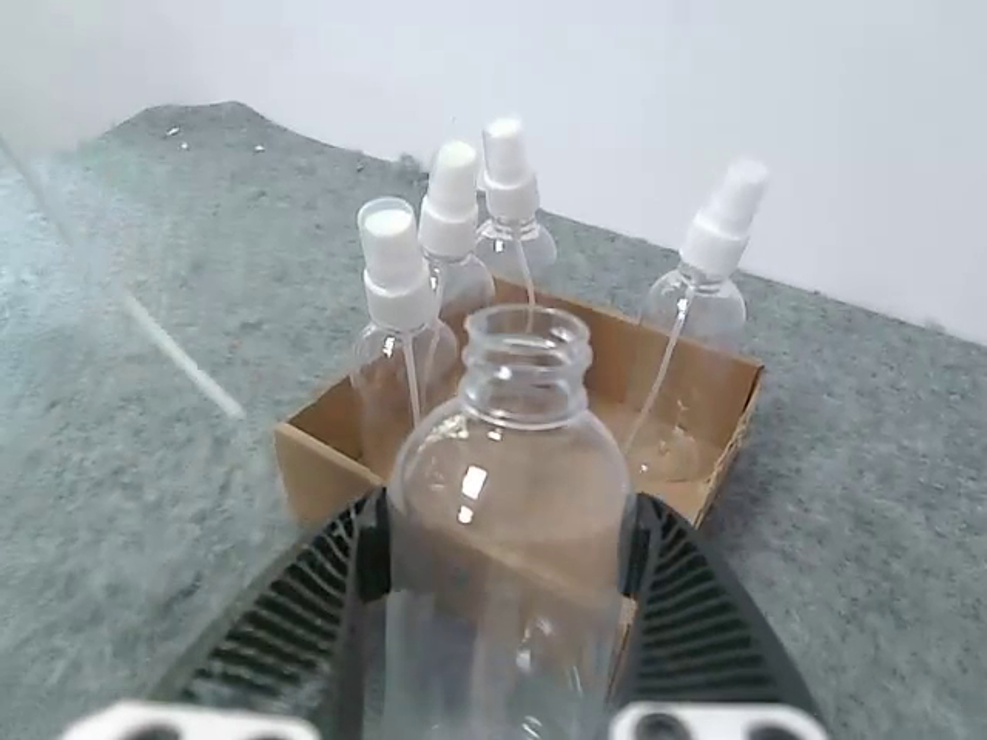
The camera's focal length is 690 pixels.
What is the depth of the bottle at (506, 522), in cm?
12.0
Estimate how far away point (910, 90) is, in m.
0.382
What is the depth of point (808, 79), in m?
0.404
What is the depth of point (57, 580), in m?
0.278
